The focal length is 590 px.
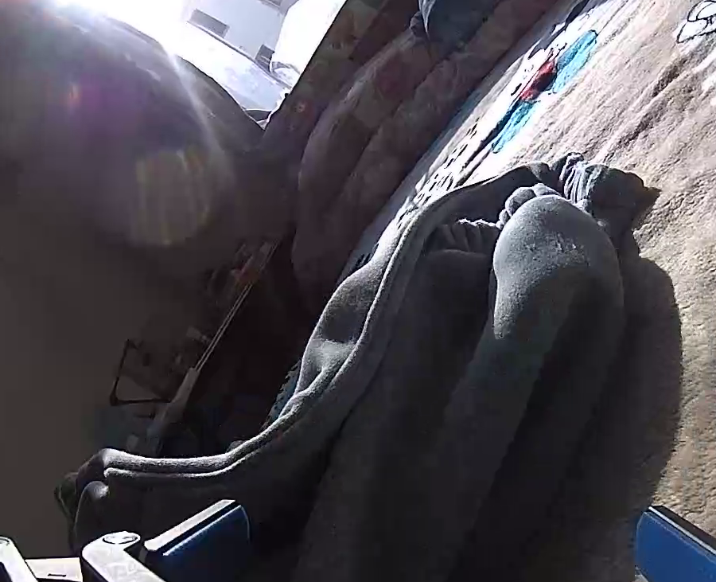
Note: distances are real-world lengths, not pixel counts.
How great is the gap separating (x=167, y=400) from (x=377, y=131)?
1282 mm

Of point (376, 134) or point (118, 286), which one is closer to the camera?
point (376, 134)

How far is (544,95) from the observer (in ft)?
1.968

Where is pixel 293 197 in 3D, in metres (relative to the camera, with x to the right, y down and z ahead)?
(-0.233, -0.335, 2.114)

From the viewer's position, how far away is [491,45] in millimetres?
1124

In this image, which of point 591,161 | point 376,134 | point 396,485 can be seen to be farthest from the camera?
point 376,134

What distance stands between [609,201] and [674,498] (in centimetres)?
16.0

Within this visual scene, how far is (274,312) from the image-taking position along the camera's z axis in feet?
6.451

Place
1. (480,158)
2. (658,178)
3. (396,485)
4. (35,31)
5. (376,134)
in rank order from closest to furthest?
(396,485)
(658,178)
(480,158)
(376,134)
(35,31)

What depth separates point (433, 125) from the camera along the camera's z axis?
127.0 centimetres

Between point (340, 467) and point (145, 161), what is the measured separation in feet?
7.318

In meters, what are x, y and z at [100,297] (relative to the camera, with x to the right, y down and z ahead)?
(-1.040, 0.000, 2.239)

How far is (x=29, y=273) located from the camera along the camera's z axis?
2.168m

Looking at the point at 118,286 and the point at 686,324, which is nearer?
the point at 686,324

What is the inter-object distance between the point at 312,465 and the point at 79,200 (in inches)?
97.86

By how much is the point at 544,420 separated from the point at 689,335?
0.197ft

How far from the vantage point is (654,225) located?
0.783 feet

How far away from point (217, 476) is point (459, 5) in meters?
1.208

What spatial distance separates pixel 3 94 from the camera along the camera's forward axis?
6.876ft

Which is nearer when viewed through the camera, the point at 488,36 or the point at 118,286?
the point at 488,36

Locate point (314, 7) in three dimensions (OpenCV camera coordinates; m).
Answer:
(-0.163, -0.912, 1.757)

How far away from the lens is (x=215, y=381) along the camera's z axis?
172.2cm

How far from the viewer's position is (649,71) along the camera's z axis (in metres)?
0.345
